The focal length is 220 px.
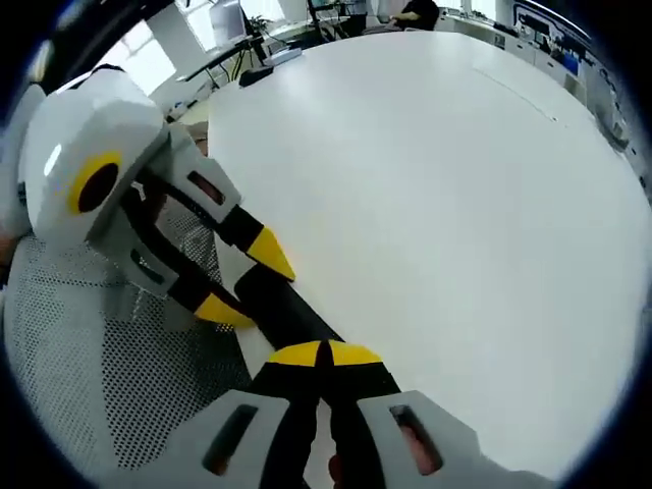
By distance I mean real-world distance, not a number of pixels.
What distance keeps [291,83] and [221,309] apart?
437 mm

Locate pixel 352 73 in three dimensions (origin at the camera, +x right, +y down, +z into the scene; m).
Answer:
(0.054, -0.324, 0.312)

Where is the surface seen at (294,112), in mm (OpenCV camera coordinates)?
(-44, -199, 279)

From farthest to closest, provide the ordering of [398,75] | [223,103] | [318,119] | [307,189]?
[223,103], [398,75], [318,119], [307,189]

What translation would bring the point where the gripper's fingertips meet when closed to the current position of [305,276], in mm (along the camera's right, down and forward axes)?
(-26, -31, 37)

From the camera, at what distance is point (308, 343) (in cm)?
10.4

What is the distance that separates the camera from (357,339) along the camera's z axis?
0.444 feet

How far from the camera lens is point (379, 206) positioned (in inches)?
6.88

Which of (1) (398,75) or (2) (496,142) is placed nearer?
(2) (496,142)

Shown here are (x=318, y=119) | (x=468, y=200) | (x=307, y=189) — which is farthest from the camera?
(x=318, y=119)

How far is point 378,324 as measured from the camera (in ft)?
0.45

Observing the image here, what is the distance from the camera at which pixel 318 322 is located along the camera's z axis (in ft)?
0.44

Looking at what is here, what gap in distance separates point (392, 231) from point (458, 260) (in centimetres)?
5.7

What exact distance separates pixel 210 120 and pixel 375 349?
516 millimetres

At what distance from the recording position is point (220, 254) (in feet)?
0.64

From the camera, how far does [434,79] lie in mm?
255

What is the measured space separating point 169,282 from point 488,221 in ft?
0.80

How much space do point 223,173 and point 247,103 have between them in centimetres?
36.6

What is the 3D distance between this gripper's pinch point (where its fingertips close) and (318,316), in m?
0.02

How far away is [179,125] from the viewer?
8.4 cm

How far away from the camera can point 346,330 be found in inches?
5.50

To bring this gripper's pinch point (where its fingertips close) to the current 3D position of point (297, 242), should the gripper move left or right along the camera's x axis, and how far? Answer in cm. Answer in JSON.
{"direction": "left", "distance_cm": 3.3}

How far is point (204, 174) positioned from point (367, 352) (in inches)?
4.98

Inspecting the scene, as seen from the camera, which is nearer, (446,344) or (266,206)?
(446,344)

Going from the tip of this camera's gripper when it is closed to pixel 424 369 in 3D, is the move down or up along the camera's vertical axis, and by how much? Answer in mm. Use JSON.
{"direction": "down", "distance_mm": 27}

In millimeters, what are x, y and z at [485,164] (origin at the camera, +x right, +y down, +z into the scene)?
(167, -83, 165)

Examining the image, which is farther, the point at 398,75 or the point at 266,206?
the point at 398,75
